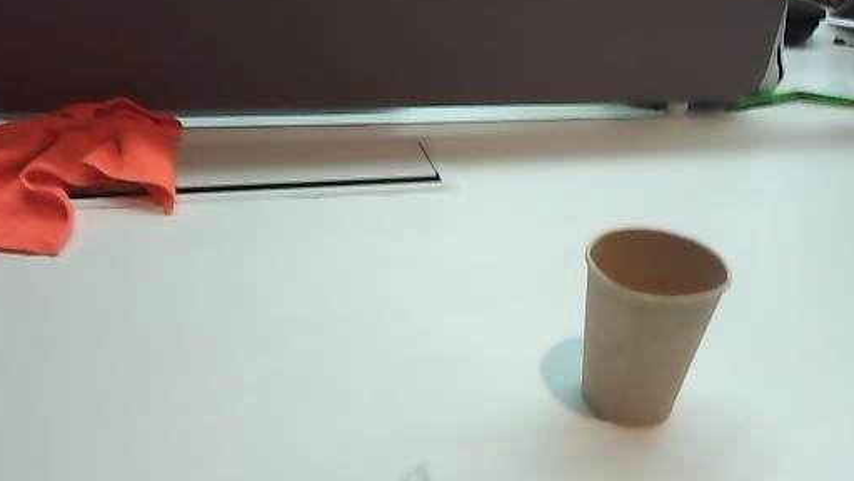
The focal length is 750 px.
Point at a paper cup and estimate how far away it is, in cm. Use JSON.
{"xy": [656, 283], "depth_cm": 42.6}
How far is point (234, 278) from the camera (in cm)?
49.8
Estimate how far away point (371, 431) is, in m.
0.389
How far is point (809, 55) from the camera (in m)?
1.174
